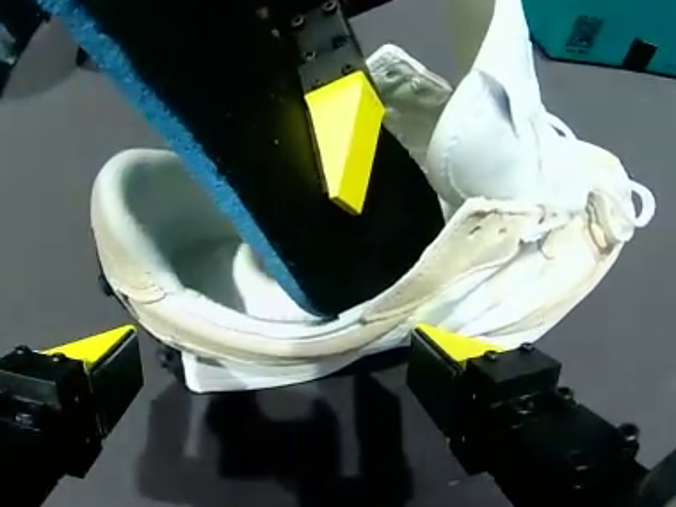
- true distance the spot at (x=262, y=109) to the spot at (x=541, y=370): 9.7 centimetres.
- camera range to the spot at (x=232, y=189): 7.7 centimetres.
- the spot at (x=262, y=109) z distance from camera: 9.2 centimetres.
- line length the spot at (x=232, y=189) to the spot at (x=559, y=72): 37.2 centimetres.
